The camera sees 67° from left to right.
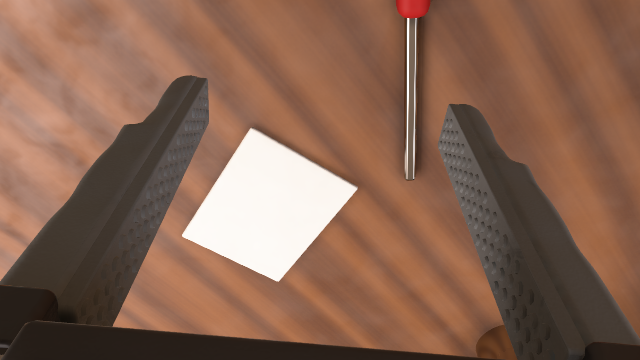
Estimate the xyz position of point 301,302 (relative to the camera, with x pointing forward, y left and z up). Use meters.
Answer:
(0.473, 0.018, -0.120)

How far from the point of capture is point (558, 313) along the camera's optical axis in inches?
3.43

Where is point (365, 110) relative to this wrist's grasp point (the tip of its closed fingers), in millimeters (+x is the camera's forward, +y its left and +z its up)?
(191, -31, 28)

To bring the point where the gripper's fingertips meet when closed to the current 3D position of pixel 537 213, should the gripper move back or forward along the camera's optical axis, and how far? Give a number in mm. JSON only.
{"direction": "back", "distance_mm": 55}

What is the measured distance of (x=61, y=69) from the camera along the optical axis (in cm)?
34.6

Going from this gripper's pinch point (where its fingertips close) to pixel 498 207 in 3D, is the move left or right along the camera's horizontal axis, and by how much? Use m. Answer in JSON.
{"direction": "right", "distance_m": 0.040}

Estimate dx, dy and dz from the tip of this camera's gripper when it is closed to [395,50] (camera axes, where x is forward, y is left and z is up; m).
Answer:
(0.166, -0.050, 0.066)

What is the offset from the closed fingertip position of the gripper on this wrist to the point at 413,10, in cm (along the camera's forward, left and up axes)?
(13.1, -5.5, 8.1)

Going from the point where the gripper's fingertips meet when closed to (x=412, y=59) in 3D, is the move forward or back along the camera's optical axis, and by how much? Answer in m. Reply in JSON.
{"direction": "forward", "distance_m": 0.160}

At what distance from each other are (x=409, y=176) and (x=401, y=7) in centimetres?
13.3

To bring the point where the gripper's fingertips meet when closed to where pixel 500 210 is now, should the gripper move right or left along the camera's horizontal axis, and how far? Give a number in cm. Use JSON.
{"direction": "right", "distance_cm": 4.0}

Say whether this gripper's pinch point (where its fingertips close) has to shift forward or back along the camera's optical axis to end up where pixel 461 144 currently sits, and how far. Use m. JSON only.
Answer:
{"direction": "back", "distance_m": 0.023}

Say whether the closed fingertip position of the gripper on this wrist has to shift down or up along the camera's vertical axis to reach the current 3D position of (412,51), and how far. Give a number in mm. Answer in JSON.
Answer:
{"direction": "up", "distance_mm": 63}

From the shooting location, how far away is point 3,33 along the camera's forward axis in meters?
0.333

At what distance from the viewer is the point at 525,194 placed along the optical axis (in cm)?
11.8

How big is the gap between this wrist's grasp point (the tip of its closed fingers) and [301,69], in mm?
184

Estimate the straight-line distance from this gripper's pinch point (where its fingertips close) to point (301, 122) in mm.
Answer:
200

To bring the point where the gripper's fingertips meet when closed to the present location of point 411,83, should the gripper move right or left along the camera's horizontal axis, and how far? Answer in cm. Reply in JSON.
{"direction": "right", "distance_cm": 6.1}
